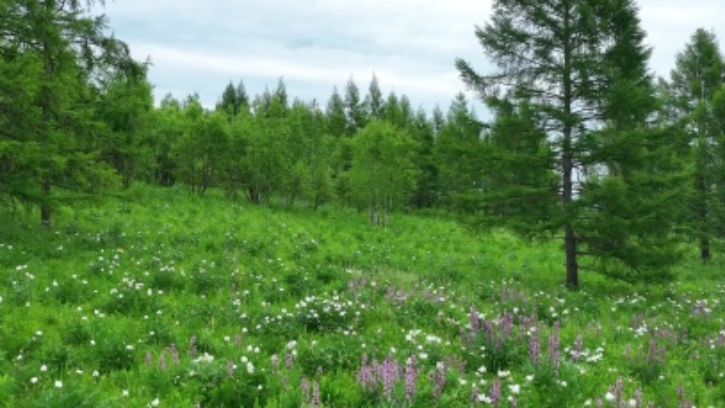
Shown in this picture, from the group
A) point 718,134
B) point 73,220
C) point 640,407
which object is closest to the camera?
point 640,407

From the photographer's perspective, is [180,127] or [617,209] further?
[180,127]

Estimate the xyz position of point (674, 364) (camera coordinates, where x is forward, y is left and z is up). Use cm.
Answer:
(941, -492, -257)

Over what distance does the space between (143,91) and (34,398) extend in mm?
29871

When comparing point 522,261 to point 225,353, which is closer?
point 225,353

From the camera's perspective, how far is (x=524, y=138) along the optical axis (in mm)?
17229

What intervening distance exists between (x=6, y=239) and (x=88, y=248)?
2.28m

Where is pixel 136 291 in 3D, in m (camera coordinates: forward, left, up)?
(10.31, 4.21, -1.63)

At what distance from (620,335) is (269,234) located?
1382 cm

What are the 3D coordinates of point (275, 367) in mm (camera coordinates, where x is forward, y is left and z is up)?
(7212, 1133, -2111)

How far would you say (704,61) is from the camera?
37.9 metres

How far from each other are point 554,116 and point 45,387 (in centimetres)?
1452

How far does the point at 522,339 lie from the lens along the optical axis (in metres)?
9.19

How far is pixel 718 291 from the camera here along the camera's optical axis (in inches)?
745

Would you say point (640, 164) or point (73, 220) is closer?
point (640, 164)

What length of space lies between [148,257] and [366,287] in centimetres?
549

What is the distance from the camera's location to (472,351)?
339 inches

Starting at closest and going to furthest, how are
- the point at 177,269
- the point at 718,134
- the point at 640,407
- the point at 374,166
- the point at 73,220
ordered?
the point at 640,407
the point at 177,269
the point at 73,220
the point at 718,134
the point at 374,166

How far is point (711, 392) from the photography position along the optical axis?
8.40 m

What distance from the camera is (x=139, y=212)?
25212 millimetres

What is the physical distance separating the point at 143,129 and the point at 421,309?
104 ft

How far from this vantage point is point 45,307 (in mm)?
9358

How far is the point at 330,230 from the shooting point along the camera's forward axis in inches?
1043
